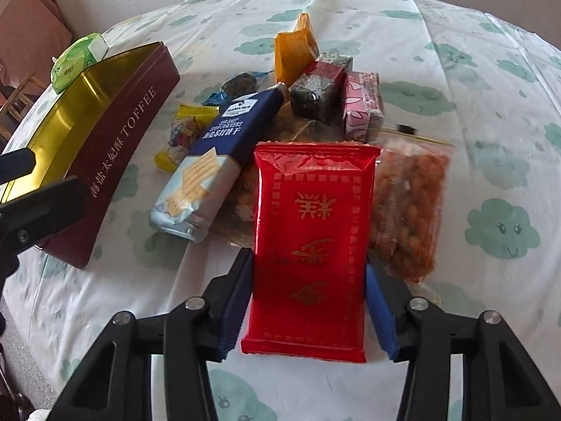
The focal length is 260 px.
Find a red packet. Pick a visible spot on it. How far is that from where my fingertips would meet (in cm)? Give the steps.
Where the fingertips would meet: pixel (308, 257), depth ≈ 12.9 cm
Red packet: pixel (313, 231), depth ≈ 11.1 cm
Ahead = object depth - fingertip depth = 11.1 - 12.9 = -1.8 cm
Right of the fingertips ≈ 0.2 cm
Down from the fingertips ≈ -1.6 cm
Total distance = √(ahead² + right² + down²) = √((-1.8)² + 0.2² + (-1.6)²) = 2.4 cm
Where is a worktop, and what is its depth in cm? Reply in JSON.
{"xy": [521, 147], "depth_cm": 16.5}
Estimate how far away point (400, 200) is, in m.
0.130
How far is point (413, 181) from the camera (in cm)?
13.6
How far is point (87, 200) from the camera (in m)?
0.146
